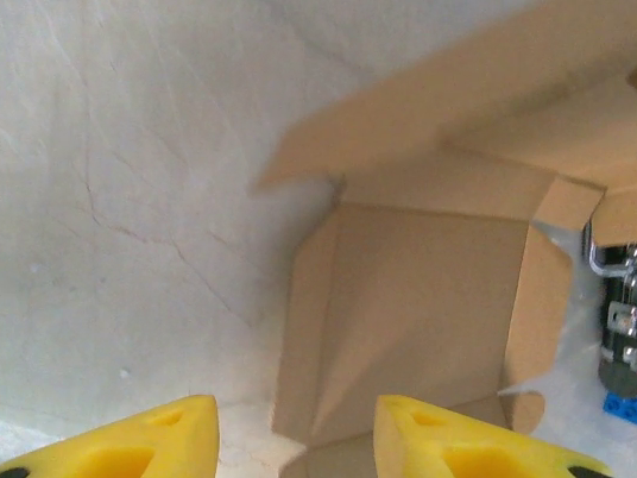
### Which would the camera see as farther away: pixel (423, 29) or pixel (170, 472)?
Pixel (423, 29).

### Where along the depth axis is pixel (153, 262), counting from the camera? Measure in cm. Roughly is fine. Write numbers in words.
Twenty centimetres.

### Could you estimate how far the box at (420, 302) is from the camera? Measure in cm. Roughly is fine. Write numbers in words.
Thirty centimetres.

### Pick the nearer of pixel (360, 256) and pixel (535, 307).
Pixel (360, 256).

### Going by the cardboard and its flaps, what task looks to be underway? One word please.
Folding

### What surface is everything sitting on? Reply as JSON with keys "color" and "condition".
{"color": "grey", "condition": "cracked"}

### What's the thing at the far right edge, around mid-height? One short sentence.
It's a black object with shiny metal fittings, only partly in view.

